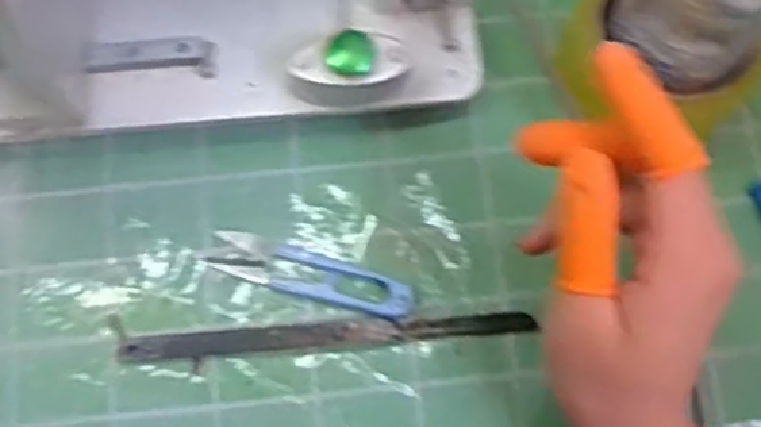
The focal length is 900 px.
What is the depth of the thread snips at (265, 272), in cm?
44.3
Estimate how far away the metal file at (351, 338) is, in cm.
43.6
